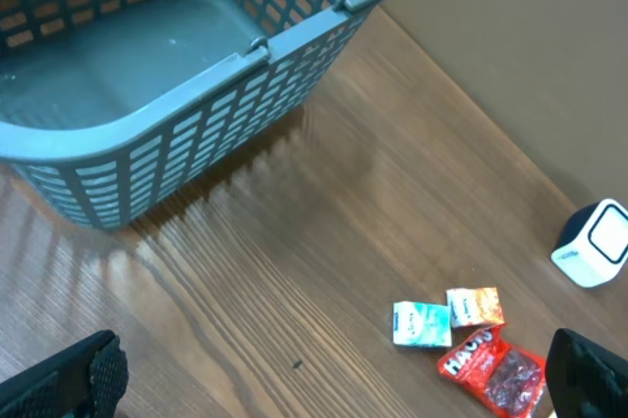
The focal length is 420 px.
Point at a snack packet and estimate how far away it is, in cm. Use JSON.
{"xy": [494, 367], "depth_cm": 54.1}
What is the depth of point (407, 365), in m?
0.533
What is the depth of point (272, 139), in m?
0.590
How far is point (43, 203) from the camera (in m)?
0.448
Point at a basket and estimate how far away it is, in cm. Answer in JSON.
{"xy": [106, 73], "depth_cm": 50.0}
